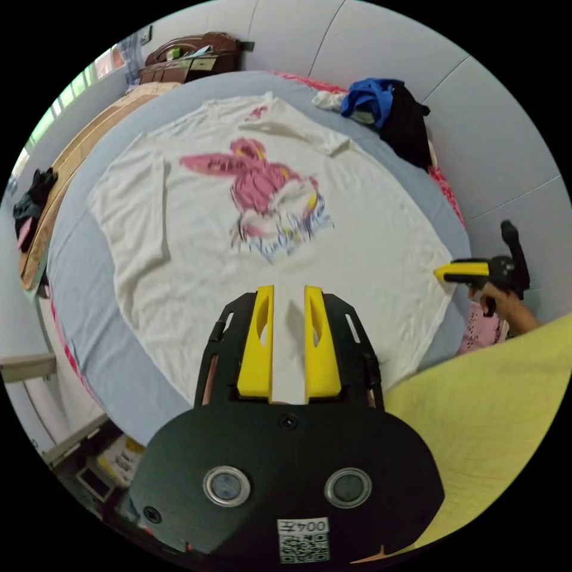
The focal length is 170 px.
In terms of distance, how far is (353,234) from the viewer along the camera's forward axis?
0.831 ft

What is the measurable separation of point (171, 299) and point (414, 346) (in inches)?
16.12

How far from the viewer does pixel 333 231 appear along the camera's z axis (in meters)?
0.246

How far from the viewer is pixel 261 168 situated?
237 millimetres

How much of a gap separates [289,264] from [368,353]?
0.554ft

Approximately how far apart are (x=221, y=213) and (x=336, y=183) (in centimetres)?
20.8

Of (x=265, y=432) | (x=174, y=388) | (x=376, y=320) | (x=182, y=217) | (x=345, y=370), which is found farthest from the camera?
(x=376, y=320)

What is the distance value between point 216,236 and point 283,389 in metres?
0.227

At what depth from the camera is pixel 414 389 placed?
0.804 feet

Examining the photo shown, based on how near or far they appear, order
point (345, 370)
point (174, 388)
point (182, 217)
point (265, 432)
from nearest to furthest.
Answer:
point (265, 432) → point (345, 370) → point (174, 388) → point (182, 217)

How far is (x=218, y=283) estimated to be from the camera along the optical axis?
8.01 inches

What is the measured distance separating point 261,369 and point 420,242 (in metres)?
0.398

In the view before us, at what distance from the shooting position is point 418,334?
0.850 feet

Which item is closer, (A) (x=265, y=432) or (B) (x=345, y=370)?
(A) (x=265, y=432)

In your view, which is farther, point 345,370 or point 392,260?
point 392,260

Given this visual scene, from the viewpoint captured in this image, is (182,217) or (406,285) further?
(406,285)

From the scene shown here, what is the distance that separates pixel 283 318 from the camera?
0.215 m

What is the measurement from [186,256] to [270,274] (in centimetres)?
11.8

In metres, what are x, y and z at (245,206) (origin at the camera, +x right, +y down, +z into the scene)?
(-0.065, -0.124, 0.223)

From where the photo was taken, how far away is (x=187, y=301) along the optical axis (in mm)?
193

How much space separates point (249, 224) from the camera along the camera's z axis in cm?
22.1

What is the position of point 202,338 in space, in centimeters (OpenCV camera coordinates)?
(-11.0, 5.9, 19.1)

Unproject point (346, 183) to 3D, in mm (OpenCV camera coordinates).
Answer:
(108, -202, 268)
